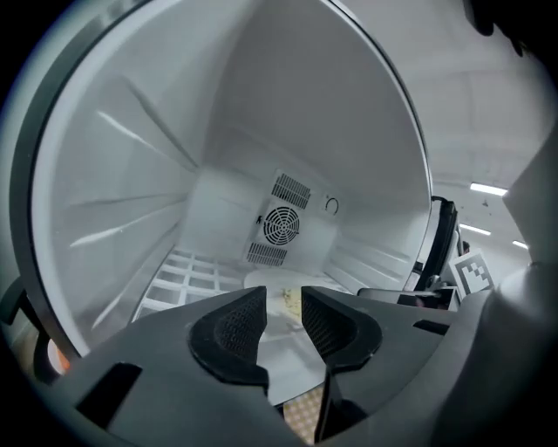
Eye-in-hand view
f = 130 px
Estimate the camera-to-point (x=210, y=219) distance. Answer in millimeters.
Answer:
201
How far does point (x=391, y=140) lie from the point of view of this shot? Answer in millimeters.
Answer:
101
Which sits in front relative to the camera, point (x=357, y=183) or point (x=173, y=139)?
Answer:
point (x=173, y=139)
